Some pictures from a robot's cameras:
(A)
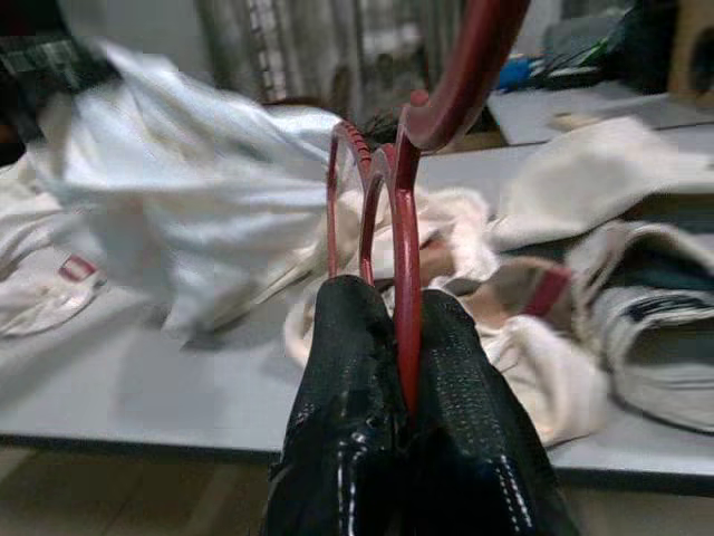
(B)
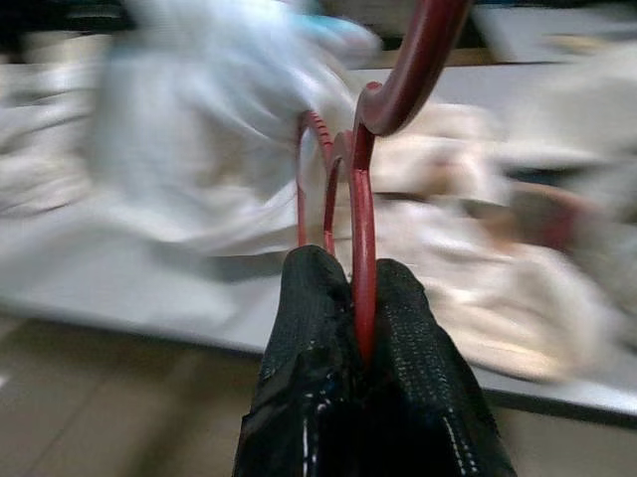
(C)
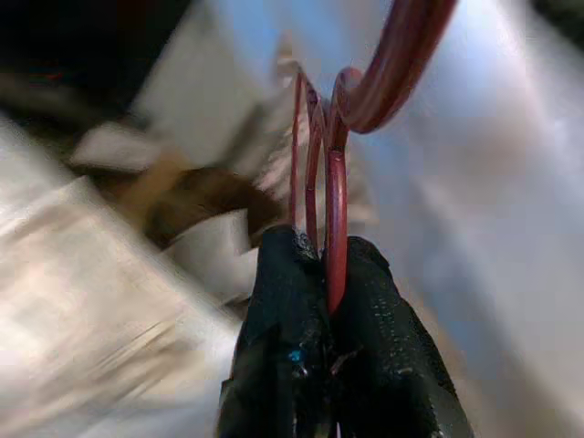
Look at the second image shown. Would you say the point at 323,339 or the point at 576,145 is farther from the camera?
The more distant is the point at 576,145.
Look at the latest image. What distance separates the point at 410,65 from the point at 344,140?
My estimate is 0.9 inches.
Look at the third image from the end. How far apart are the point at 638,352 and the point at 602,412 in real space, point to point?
Roughly 1.5 inches in a straight line.
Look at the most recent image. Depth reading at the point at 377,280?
Around 2.7 inches.
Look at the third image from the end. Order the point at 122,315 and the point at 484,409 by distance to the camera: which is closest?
The point at 484,409.
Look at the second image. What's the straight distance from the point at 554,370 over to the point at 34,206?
My estimate is 20.1 inches.
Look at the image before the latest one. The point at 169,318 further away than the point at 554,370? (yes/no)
yes
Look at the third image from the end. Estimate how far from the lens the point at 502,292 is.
The depth is 12.8 inches.
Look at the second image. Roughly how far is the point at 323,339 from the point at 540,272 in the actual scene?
It's about 8.9 inches.
